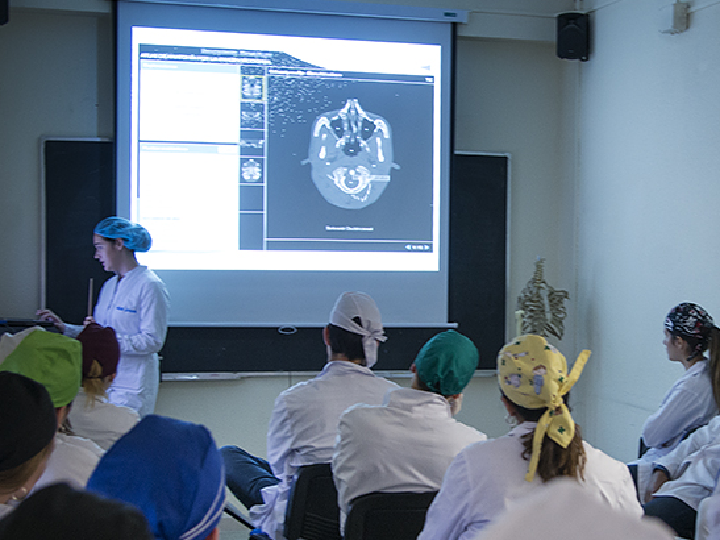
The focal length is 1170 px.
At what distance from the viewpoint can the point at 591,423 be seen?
7.14 meters

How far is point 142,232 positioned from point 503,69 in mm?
2563

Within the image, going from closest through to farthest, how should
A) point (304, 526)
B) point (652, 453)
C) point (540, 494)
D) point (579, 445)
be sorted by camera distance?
point (540, 494)
point (579, 445)
point (304, 526)
point (652, 453)

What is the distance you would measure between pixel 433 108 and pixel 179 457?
5389mm

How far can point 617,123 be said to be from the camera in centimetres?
681

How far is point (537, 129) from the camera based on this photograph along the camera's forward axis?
24.6 feet

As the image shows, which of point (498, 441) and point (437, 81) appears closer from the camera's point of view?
point (498, 441)

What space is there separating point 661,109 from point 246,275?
2.53 m

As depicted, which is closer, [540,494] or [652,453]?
[540,494]

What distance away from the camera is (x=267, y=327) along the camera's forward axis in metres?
6.88

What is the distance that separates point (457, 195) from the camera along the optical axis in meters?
7.25

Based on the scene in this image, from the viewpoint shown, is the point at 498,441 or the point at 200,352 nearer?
the point at 498,441

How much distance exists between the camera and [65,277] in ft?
21.9

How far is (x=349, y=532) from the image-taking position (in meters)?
3.32

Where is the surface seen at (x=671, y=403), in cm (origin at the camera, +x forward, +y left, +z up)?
(510, -140, -60)

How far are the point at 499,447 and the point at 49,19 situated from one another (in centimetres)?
475

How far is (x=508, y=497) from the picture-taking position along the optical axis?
9.27 ft

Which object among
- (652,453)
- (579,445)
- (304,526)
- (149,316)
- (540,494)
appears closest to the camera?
(540,494)

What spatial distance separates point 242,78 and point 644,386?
288 cm

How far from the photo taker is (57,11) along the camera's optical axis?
6.77 m

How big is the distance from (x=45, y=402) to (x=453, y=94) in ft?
17.2

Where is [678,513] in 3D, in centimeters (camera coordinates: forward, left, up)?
(433, -122, -93)

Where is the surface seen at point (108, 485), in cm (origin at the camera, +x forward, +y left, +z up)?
(192, 40, -35)
